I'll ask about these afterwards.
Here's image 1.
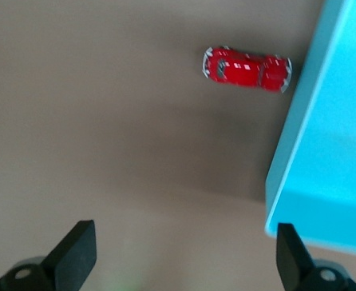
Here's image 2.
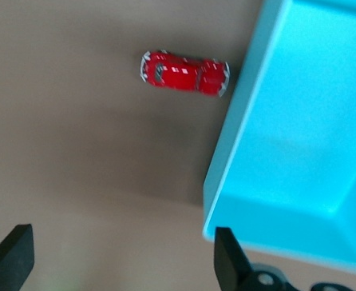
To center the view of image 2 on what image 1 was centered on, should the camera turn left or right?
Left.
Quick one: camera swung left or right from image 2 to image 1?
Left.
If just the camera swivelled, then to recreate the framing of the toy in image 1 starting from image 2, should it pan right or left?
Left.
